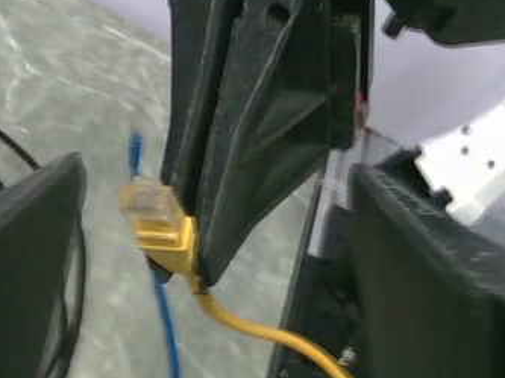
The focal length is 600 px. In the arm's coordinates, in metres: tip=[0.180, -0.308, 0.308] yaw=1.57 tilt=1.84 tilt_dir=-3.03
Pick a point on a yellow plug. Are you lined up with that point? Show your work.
Yellow plug: at (164, 228)
Where the gripper would land, going straight down: (186, 226)
Error right in the image: about -0.006 m
Error up in the image: about -0.006 m
Image right, in the arm's axes = (cos(yaw), sin(yaw)) = (cos(1.57), sin(1.57)) = (0.001, 1.000)
Image up, in the arm's axes = (-sin(yaw), cos(yaw)) = (-1.000, 0.001)
Move = error right * image right + error up * image up = -0.006 * (0.001, 1.000) + (-0.006) * (-1.000, 0.001) = (0.006, -0.006) m
Target = tip + move = (0.180, -0.308) + (0.006, -0.006) = (0.186, -0.314) m
Distance to move = sqrt(0.006^2 + (-0.006)^2) = 0.008 m
Lined up (within 0.02 m)? 0.008 < 0.02, so yes
